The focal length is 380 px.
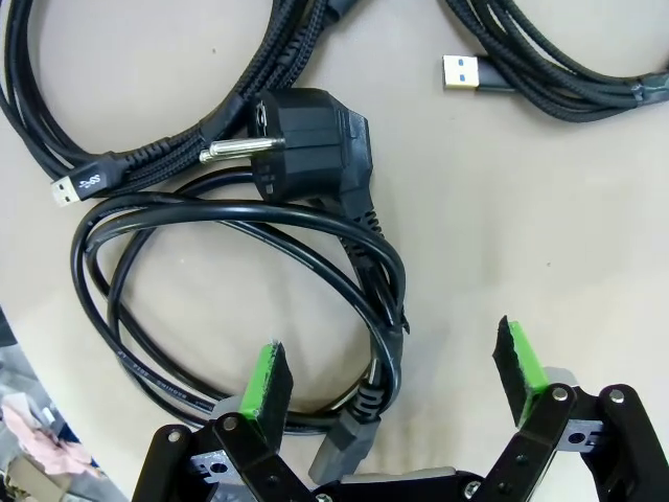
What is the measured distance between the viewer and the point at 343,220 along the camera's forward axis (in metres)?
0.120

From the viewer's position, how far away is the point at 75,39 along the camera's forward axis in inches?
4.89

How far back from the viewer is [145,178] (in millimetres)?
134

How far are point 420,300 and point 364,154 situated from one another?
2.87 inches

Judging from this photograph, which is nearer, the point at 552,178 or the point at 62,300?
the point at 552,178

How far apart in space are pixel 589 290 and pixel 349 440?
0.439ft

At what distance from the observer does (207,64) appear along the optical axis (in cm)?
12.9

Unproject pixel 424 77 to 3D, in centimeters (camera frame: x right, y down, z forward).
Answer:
(3.3, -6.6, 12.6)

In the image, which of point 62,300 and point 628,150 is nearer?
point 628,150

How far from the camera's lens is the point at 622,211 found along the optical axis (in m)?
0.137

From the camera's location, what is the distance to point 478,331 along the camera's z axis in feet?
0.549

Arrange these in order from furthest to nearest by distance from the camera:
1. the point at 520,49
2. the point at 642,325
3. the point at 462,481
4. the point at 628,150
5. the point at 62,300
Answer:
the point at 62,300 → the point at 642,325 → the point at 628,150 → the point at 520,49 → the point at 462,481

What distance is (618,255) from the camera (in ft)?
0.479

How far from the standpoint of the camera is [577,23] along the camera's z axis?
0.109 metres

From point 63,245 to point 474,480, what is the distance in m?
0.211

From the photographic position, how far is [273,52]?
0.372 feet

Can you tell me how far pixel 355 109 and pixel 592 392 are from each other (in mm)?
205

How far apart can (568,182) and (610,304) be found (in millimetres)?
73

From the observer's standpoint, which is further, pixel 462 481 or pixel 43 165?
pixel 43 165

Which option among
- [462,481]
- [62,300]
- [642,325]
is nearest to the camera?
[462,481]

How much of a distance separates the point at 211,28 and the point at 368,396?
6.50 inches

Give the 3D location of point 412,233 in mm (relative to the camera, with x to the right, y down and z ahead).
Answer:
(31, -9, 151)

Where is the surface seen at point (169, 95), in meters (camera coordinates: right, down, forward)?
(-0.068, -0.066, 0.135)
